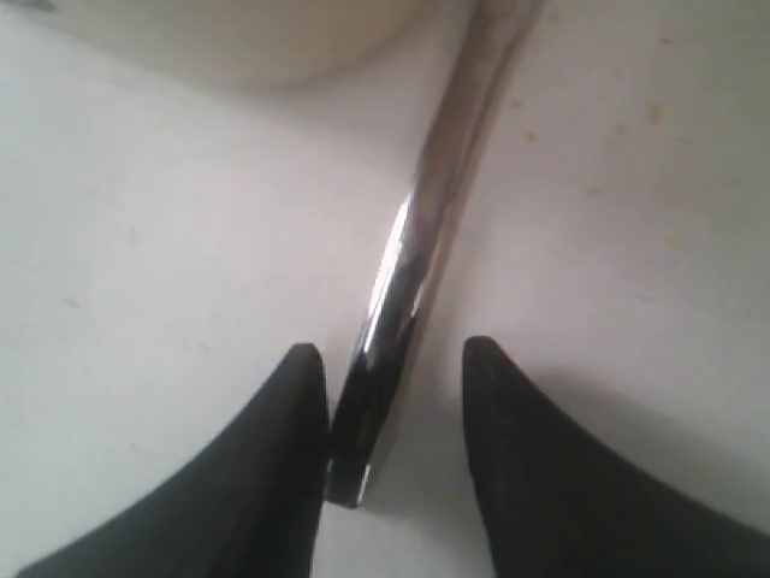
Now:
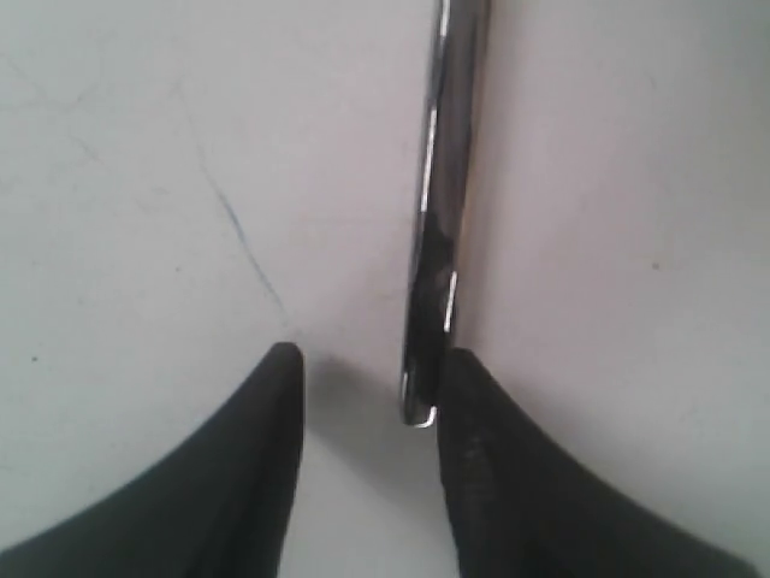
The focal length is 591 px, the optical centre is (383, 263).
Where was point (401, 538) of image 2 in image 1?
out of view
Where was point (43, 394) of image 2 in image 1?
out of view
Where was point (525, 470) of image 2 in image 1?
on the gripper
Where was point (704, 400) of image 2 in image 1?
out of view
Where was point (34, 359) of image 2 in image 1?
out of view
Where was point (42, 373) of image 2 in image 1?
out of view
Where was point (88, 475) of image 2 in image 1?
out of view
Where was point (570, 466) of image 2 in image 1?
on the gripper
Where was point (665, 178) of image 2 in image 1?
out of view
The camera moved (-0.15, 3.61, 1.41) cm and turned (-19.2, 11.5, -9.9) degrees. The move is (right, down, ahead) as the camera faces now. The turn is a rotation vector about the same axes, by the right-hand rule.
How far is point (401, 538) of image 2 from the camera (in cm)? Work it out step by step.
Same point in image 1: out of view, so can't triangulate
Estimated depth ≈ 14.9 cm
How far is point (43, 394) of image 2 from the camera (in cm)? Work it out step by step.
Same point in image 1: out of view, so can't triangulate
Estimated depth ≈ 12.8 cm
